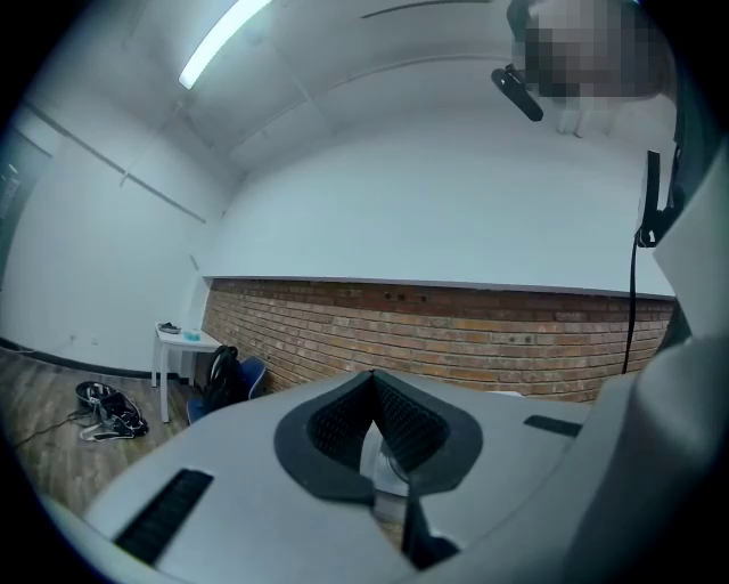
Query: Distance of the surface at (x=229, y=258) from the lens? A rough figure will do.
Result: ~1.47 m
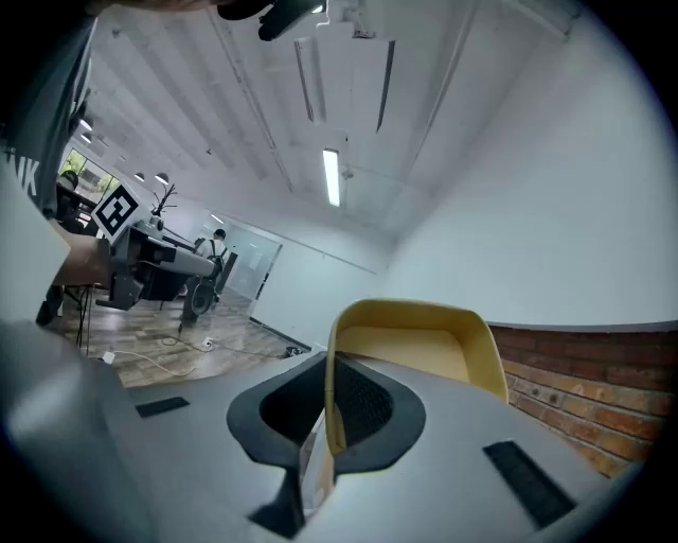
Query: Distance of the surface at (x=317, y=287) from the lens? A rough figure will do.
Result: ~3.40 m
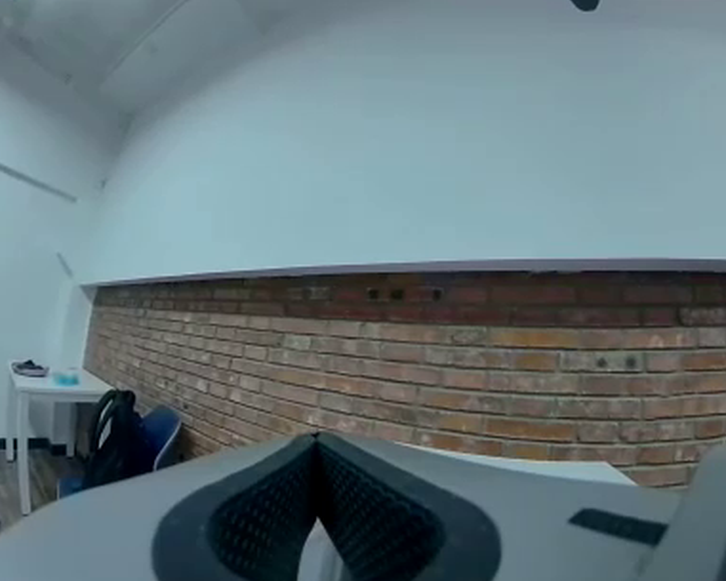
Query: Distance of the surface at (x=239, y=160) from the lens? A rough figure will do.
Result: ~1.13 m
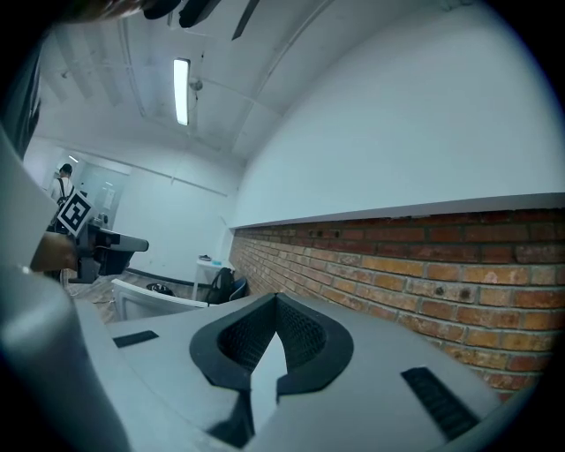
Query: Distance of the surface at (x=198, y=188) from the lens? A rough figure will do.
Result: ~2.48 m
